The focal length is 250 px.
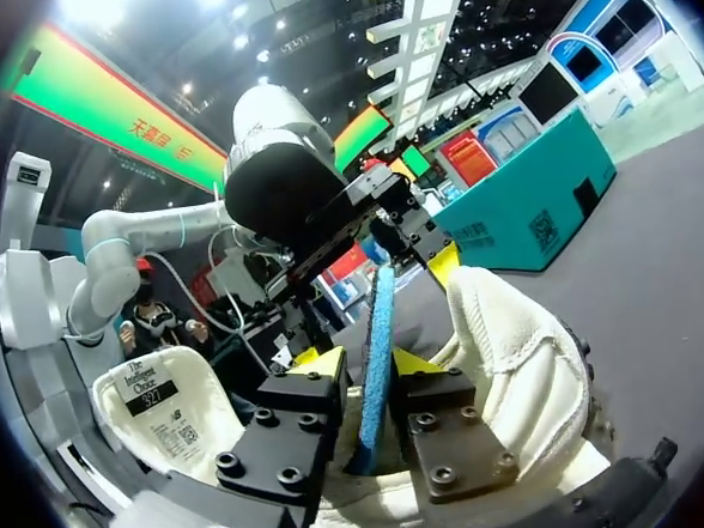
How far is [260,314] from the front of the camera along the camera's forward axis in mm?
2272

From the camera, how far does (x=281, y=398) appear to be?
0.242ft

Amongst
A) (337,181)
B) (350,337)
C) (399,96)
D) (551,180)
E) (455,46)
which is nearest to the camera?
(337,181)

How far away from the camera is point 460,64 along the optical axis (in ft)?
19.063

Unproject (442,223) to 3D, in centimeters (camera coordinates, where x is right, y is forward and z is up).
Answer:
(18.8, 50.1, 8.5)

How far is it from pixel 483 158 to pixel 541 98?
273.9 cm

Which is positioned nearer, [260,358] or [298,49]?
[260,358]

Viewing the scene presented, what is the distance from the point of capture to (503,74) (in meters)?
5.881

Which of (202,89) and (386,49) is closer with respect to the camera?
(202,89)

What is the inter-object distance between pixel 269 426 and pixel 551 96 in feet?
25.188

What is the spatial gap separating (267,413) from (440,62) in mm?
8912

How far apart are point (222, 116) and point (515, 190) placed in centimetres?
681.4

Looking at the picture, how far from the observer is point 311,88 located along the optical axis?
5497mm

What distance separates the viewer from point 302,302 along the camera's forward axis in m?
0.189

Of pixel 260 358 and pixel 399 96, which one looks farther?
pixel 399 96

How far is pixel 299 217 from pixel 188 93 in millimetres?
6311

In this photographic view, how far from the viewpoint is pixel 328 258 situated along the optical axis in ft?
0.640

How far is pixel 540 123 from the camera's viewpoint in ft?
15.810

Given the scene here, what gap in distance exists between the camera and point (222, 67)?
3711 mm

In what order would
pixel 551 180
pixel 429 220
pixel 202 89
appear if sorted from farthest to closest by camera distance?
pixel 202 89, pixel 551 180, pixel 429 220

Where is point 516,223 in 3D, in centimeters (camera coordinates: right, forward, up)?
(20.3, 26.4, 5.0)

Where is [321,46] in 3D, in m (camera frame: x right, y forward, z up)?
(-0.828, 4.357, 5.158)

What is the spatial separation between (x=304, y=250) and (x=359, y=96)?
8132mm
